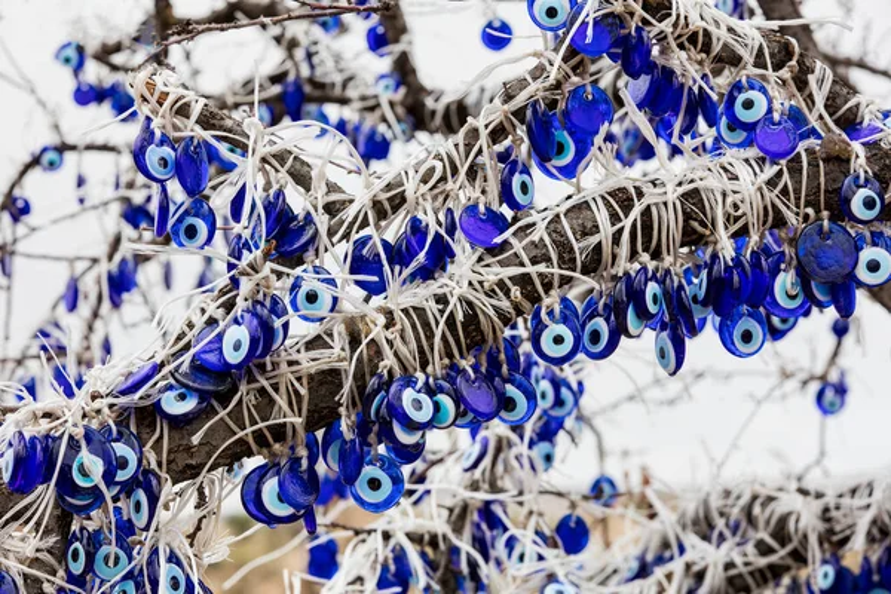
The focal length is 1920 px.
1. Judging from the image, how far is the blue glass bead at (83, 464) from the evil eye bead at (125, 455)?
Approx. 0.024 metres
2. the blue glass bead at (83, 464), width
Approx. 0.036 metres
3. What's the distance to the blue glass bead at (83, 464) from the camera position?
Approx. 0.957 metres
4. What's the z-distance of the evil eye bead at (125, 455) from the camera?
Approx. 0.972 metres
